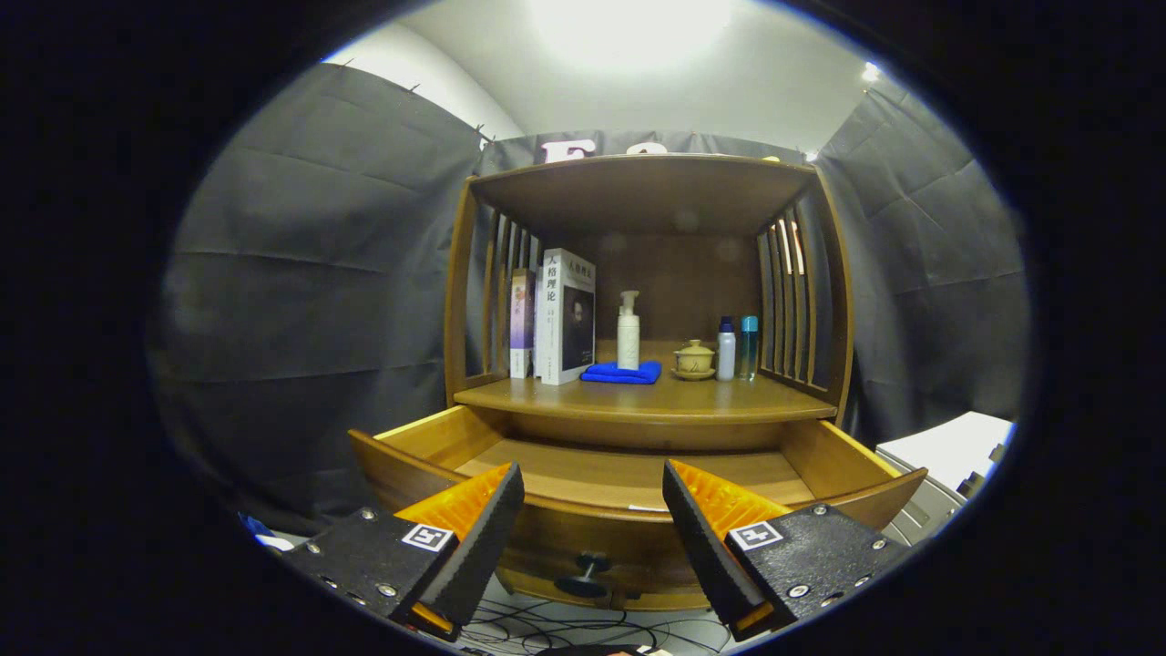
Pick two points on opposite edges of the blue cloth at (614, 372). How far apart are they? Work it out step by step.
Real span ≈ 14.7 cm
Opposite edges: (584, 372), (660, 372)
Span in the image = 660 − 584 = 76 px
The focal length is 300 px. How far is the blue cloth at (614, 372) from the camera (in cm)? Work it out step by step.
Distance from the camera = focal length × real span / span in the image = 300 × 14.7 / 76 = 58.0 cm
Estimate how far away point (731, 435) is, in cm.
43.3
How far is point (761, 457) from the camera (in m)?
0.390
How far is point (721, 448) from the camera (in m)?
0.439
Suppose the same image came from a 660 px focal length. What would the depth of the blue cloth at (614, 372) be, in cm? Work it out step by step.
Distance from the camera = focal length × real span / span in the image = 660 × 14.7 / 76 = 127.7 cm
